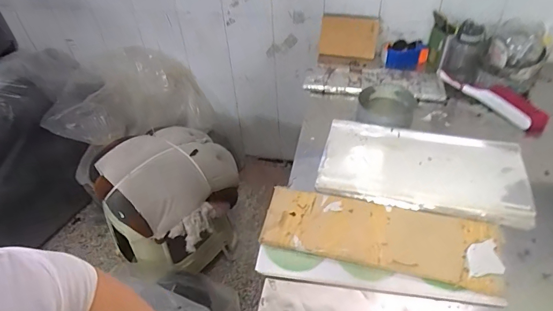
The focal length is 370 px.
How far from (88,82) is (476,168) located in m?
1.657

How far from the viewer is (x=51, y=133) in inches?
63.33

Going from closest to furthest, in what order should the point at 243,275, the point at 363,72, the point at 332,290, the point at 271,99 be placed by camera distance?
the point at 332,290 → the point at 363,72 → the point at 243,275 → the point at 271,99

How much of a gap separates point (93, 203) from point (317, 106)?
1.210 m

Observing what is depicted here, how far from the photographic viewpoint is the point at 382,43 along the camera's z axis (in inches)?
56.82

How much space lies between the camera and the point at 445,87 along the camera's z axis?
127.8 centimetres

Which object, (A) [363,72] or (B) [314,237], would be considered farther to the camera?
(A) [363,72]

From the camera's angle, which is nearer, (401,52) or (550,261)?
(550,261)

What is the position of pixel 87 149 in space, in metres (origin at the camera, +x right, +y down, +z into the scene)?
(-0.862, -0.026, 1.695)

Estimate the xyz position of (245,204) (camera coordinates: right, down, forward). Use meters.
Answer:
(-0.149, 0.234, 1.775)

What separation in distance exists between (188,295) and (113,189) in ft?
1.377

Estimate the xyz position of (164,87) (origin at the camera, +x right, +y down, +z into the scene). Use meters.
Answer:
(-0.491, -0.299, 1.629)

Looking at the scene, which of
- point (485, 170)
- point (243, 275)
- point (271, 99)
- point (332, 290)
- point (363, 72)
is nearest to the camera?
point (332, 290)

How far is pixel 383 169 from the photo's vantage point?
0.990m

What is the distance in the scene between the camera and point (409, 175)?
96.0 cm

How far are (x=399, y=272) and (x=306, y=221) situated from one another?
22.5cm

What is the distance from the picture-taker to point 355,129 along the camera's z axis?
1111mm

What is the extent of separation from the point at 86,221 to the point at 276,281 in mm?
1343

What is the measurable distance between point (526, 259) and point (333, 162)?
48.8 centimetres

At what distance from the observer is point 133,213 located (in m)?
1.166

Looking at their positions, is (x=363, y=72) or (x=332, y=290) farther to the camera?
(x=363, y=72)

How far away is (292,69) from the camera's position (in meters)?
1.609

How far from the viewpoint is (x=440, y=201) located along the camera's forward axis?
35.39 inches
